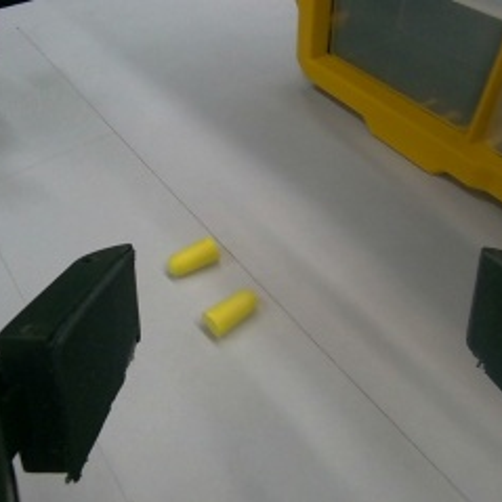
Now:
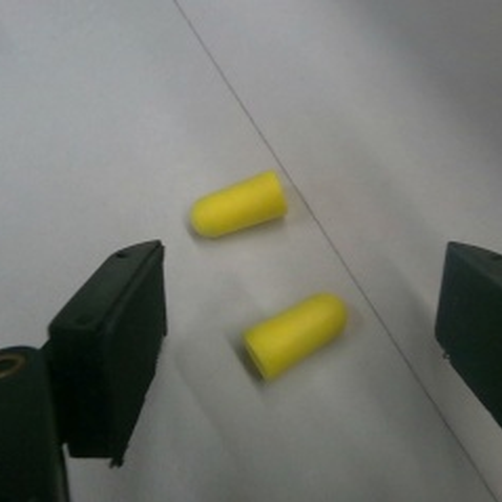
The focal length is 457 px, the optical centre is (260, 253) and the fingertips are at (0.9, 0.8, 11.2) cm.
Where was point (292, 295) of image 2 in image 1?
[227, 294]
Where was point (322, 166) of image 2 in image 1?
[237, 234]
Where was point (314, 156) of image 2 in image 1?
[232, 229]
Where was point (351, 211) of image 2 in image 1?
[256, 253]
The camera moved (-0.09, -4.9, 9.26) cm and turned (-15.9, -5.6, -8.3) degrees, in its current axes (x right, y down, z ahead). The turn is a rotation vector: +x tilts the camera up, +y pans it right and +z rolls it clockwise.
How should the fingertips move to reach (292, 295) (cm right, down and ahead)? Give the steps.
Match in image 1: (227, 294)
Lens distortion: small
Without the rotation = (227, 294) rotated by (15.9, 5.6, 8.3) degrees = (275, 164)
Disparity in y = 164 − 295 = -131 px
Pixels from centre = 164 − 253 = -89 px
Depth = (focal length × move down − pixels from centre × move ahead) ÷ disparity = (457 × (-4.9) − (-89) × 9.26) ÷ (-131) = (-2239.3 − (-824.14)) ÷ (-131) = -1415.16 ÷ (-131) = 10.8 cm
Right of the camera = (x − centre x) × depth ÷ focal length = (292 − 260) × 10.8 ÷ 457 = 0.8 cm
Down from the camera = (y − centre y) × depth ÷ focal length = (295 − 253) × 10.8 ÷ 457 = 1.0 cm
Offset = (right, down, depth) − fingertips = (0.8, 1.0, 10.8) − (0.9, 0.8, 11.2) = (-0.1, 0.2, -0.4) cm
Between the fingers? yes
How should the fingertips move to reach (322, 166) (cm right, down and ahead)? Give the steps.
Match in image 1: (237, 234)
Lens distortion: small
Without the rotation = (237, 234) rotated by (15.9, 5.6, 8.3) degrees = (295, 102)
Disparity in y = 102 − 166 = -64 px
Pixels from centre = 102 − 253 = -151 px
Depth = (focal length × move down − pixels from centre × move ahead) ÷ disparity = (457 × (-4.9) − (-151) × 9.26) ÷ (-64) = (-2239.3 − (-1398.26)) ÷ (-64) = -841.04 ÷ (-64) = 13.1 cm
Right of the camera = (x − centre x) × depth ÷ focal length = (322 − 260) × 13.1 ÷ 457 = 1.8 cm
Down from the camera = (y − centre y) × depth ÷ focal length = (166 − 253) × 13.1 ÷ 457 = -2.5 cm
Offset = (right, down, depth) − fingertips = (1.8, -2.5, 13.1) − (0.9, 0.8, 11.2) = (0.9, -3.3, 1.9) cm
Between the fingers? no
